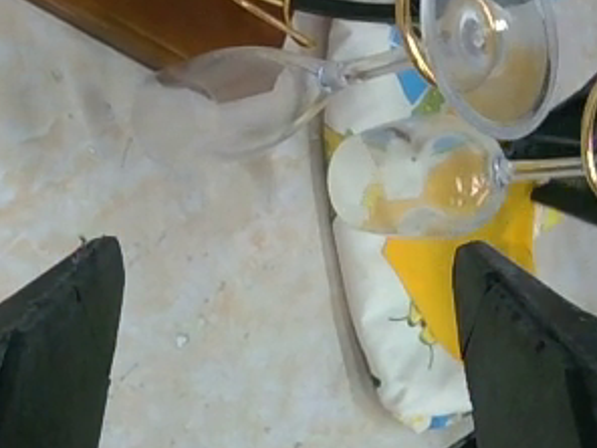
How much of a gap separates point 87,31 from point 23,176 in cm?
9.3

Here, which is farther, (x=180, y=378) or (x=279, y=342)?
(x=279, y=342)

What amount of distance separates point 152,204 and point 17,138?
9.0cm

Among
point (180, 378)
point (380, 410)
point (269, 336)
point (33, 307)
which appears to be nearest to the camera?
point (33, 307)

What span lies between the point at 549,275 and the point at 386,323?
231 mm

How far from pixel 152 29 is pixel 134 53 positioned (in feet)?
0.060

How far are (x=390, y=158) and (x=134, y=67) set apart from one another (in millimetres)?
166

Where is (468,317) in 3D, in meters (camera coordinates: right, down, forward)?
(0.030, 0.016, 0.140)

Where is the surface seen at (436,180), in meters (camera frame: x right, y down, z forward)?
(0.073, -0.023, 0.416)

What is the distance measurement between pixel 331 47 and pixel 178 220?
0.167m

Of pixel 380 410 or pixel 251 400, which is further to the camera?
pixel 380 410

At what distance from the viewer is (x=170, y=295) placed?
48.6 centimetres

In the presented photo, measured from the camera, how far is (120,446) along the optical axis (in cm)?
46.6

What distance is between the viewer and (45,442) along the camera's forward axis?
0.344 feet

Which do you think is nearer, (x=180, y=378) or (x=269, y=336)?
(x=180, y=378)

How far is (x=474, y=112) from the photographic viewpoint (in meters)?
0.250

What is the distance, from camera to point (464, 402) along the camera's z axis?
1.907 ft

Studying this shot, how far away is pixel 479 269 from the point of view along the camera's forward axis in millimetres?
131

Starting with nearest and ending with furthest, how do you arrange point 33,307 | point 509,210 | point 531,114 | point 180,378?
1. point 33,307
2. point 531,114
3. point 180,378
4. point 509,210

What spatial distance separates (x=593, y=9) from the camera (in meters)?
0.781

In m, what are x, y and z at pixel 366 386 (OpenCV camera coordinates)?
(0.049, 0.116, 0.582)

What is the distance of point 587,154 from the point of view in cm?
32.1

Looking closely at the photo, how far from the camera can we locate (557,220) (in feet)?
2.359
